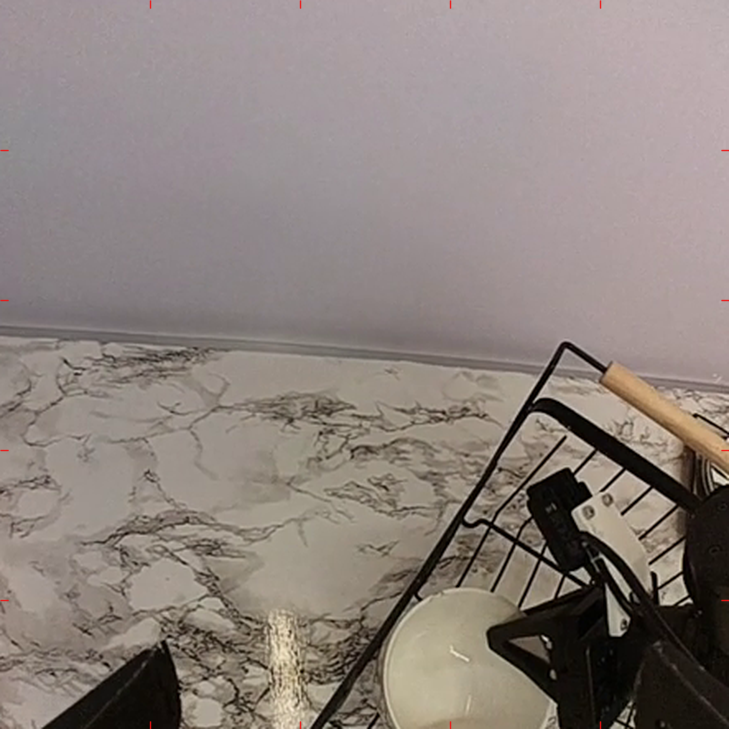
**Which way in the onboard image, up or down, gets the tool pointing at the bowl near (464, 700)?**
down

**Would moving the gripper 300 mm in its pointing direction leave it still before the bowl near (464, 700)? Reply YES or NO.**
NO

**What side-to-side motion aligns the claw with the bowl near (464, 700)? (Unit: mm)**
39 to the right

